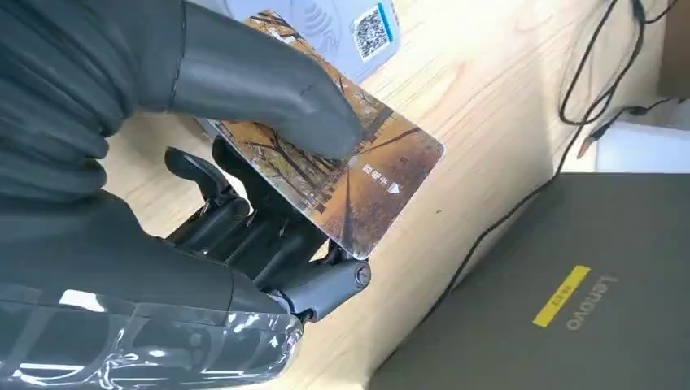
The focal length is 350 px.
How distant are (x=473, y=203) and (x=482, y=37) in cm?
16.2

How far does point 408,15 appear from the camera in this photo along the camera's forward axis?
237 millimetres

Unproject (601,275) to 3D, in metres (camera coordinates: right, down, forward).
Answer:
(0.220, 0.067, 0.299)

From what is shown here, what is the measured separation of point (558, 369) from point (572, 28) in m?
0.335

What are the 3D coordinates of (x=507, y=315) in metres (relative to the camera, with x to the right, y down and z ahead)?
(0.149, 0.109, 0.323)

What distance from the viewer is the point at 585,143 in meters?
0.485

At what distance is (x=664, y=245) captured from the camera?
0.940 feet

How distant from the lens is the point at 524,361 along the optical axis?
278 mm

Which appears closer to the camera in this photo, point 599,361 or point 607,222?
point 599,361

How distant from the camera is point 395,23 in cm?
20.3

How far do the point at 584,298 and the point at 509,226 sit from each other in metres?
0.140

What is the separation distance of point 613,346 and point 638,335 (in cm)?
1.8

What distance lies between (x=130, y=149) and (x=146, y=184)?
20 millimetres

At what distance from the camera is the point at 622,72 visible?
0.464m

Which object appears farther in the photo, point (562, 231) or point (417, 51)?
point (562, 231)

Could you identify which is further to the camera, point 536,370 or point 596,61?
point 596,61

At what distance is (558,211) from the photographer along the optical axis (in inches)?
15.39

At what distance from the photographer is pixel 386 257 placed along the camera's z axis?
0.311m

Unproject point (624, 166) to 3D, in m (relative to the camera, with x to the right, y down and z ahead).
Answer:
(0.405, -0.046, 0.506)

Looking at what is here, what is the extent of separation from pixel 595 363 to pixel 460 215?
16.2cm

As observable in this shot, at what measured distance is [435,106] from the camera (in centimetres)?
28.3
